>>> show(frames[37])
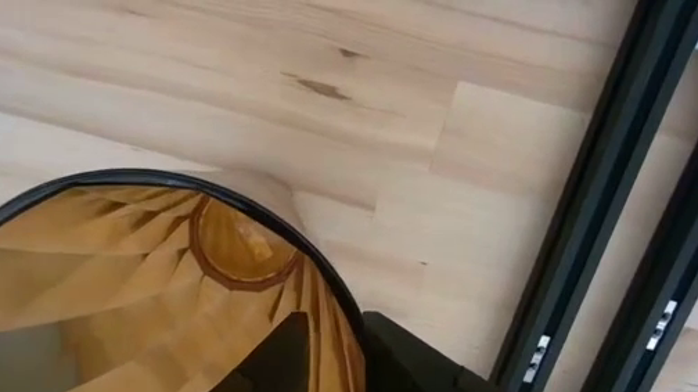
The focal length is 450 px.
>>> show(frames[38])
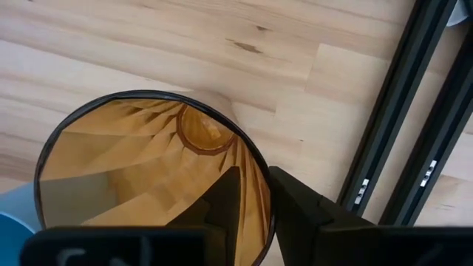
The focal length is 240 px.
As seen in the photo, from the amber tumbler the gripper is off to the right.
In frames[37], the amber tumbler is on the left.
